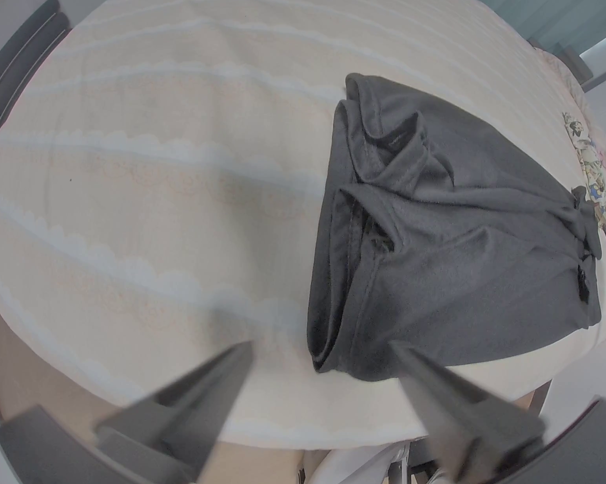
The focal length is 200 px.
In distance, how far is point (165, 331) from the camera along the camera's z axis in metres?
0.096

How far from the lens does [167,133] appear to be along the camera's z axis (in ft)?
0.373

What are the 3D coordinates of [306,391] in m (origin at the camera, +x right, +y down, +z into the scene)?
(0.001, 0.085, 0.100)

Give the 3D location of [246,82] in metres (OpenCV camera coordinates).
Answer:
(-0.044, -0.118, 0.126)

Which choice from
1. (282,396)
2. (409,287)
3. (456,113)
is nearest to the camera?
(282,396)

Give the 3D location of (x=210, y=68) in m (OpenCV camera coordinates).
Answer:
(-0.076, -0.137, 0.124)

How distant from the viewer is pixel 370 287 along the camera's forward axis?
11.7cm

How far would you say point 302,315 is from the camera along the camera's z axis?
0.107 meters

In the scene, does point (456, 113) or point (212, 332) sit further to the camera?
point (456, 113)

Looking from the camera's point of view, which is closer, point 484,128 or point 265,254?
point 265,254

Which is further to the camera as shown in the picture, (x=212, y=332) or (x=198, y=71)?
(x=198, y=71)

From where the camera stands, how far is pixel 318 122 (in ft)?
0.417

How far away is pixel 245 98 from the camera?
123 millimetres

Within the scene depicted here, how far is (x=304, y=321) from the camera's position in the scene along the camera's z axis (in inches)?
4.18

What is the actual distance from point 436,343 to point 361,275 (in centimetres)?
8.3

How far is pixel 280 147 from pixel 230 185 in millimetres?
39

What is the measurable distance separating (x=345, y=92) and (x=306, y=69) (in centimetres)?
3.8

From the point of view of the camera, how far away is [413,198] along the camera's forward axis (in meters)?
0.123

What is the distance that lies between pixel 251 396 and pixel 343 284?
0.084m

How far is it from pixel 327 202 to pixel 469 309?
13.7 cm

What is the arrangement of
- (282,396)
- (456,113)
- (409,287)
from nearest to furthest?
(282,396) → (409,287) → (456,113)

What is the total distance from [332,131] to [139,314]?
0.166m

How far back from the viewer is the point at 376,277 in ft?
0.381
